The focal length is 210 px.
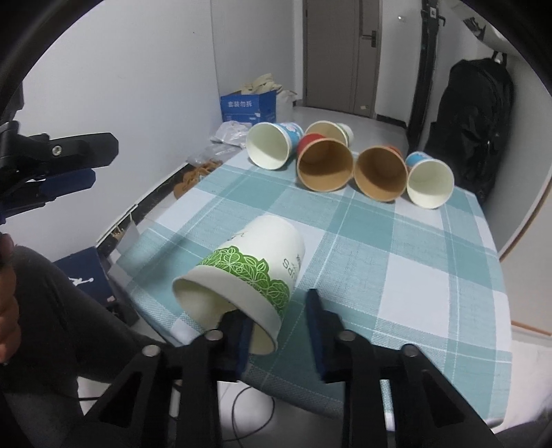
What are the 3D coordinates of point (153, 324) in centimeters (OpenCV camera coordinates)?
(-10.8, 7.1, 14.6)

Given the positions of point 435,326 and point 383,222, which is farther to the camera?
point 383,222

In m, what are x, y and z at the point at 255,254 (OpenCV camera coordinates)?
(-0.014, 0.008, 0.116)

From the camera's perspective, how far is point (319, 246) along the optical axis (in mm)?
198

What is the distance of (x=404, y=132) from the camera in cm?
169.1

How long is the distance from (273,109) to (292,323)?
1.349 m

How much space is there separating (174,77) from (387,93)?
2.010m

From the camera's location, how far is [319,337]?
0.079m

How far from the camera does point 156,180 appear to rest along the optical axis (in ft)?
2.938

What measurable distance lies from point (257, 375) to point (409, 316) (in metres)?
0.126

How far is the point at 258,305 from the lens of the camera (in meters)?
0.097

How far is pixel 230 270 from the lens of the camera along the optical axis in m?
0.103

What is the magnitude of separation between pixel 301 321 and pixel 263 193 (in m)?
0.163

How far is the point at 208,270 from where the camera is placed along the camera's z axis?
102 mm

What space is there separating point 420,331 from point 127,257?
0.289 meters

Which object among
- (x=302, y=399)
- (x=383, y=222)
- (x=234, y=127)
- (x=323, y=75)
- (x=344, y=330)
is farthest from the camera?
(x=323, y=75)

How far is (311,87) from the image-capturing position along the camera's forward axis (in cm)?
193.7

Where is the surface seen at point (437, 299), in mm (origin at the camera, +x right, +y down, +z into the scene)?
(142, 54, 150)

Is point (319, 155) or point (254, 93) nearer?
point (319, 155)

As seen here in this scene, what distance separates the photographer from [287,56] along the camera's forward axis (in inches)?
61.51

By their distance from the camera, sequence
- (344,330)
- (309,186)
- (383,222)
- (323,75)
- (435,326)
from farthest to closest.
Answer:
1. (323,75)
2. (309,186)
3. (383,222)
4. (435,326)
5. (344,330)

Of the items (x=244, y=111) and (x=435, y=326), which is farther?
(x=244, y=111)

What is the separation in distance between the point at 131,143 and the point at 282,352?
98.9 cm
